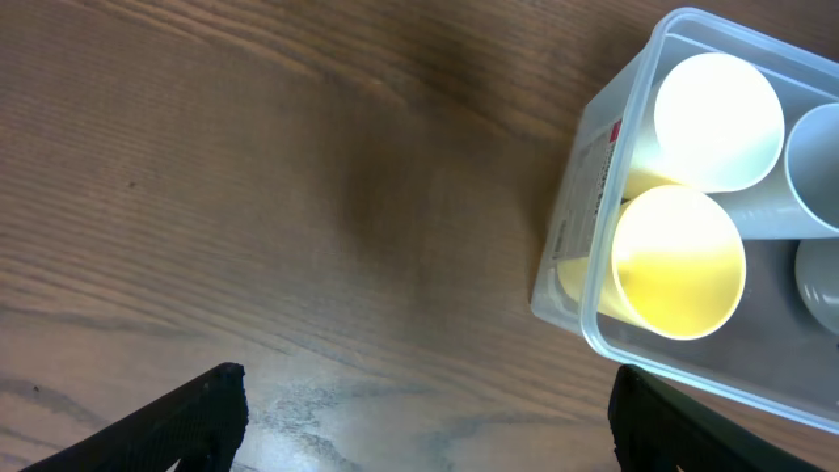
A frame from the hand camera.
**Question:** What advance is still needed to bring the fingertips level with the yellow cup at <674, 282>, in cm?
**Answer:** 14.5

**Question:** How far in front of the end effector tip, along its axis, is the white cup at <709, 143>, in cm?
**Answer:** 15.5

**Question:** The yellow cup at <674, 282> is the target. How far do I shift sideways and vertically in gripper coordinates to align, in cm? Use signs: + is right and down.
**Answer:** [+15.1, +6.4]

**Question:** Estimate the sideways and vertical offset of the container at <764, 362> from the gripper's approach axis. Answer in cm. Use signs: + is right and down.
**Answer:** [+25.3, +14.9]

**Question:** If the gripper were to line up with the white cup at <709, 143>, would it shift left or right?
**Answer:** right

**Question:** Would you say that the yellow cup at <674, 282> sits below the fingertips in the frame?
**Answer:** no

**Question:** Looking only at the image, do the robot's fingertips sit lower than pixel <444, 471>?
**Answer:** no

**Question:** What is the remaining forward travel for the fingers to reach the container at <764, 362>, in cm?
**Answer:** 16.8

